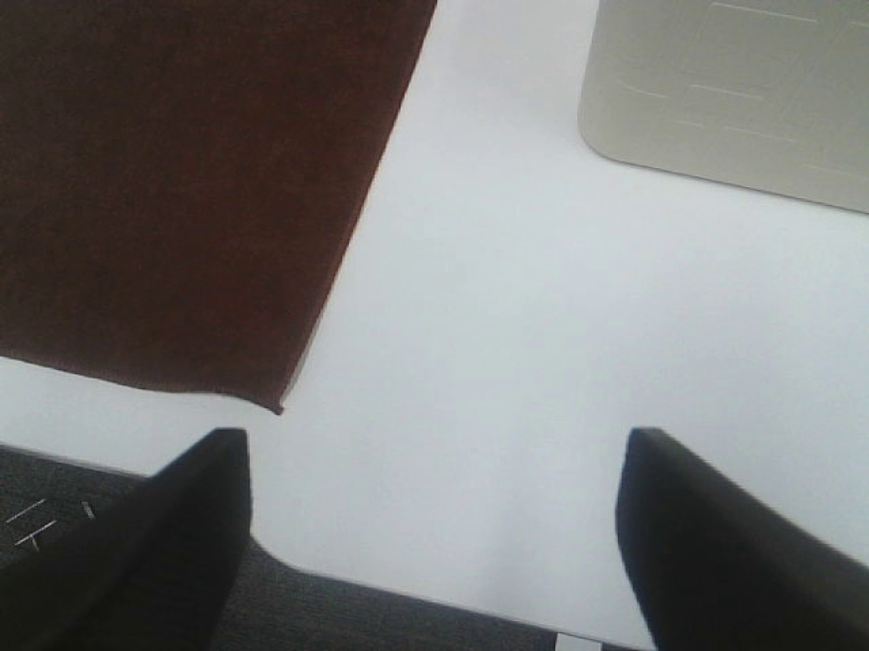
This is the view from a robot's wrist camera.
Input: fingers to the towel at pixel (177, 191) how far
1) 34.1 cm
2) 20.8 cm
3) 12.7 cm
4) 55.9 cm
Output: 1
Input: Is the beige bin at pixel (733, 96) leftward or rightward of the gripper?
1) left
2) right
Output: 2
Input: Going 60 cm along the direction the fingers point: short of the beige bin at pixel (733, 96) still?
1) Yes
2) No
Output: 2
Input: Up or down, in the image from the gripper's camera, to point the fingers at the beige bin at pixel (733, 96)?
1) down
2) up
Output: 2
